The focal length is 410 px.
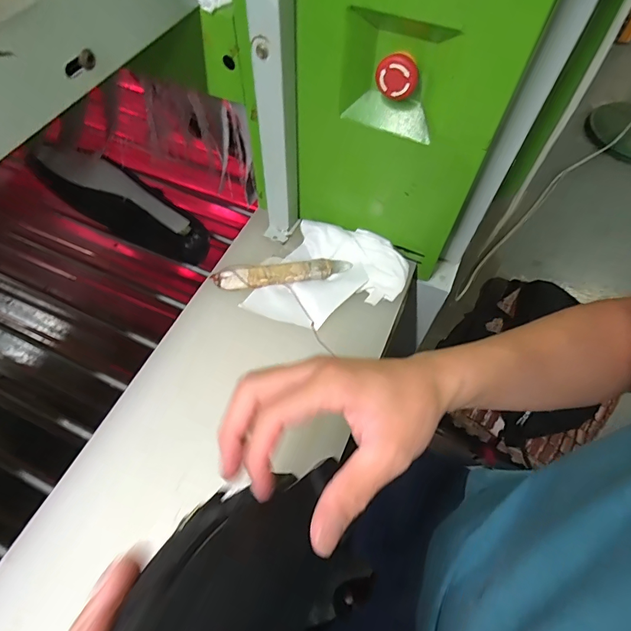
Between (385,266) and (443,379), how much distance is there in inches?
9.76

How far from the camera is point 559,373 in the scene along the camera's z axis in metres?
0.34

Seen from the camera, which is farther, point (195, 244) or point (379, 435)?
point (195, 244)

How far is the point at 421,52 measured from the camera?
362 millimetres

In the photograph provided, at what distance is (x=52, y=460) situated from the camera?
24.51 inches

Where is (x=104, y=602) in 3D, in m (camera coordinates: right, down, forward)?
(-0.083, 0.113, 0.160)

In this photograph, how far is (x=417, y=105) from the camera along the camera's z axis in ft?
1.30

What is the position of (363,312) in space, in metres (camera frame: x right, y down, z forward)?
(0.057, -0.003, 0.487)

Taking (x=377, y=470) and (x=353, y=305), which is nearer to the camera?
(x=377, y=470)

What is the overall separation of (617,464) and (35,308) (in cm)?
96.6

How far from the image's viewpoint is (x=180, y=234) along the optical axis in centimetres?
58.5

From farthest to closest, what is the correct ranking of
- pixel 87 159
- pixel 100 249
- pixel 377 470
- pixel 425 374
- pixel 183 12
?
pixel 100 249, pixel 87 159, pixel 183 12, pixel 425 374, pixel 377 470

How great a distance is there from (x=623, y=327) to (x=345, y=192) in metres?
0.31

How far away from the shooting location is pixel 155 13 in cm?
33.3

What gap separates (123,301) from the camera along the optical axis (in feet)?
2.68

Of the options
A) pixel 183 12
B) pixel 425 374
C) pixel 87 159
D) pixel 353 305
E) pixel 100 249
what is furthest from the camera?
pixel 100 249

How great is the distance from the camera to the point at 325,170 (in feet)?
1.55

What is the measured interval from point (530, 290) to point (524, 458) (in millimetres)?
291

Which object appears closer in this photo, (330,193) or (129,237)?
(330,193)

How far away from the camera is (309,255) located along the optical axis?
0.54 meters

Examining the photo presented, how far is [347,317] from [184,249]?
0.27 m

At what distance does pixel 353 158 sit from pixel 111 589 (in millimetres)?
419

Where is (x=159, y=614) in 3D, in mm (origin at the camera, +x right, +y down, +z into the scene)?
(-62, 119, 162)
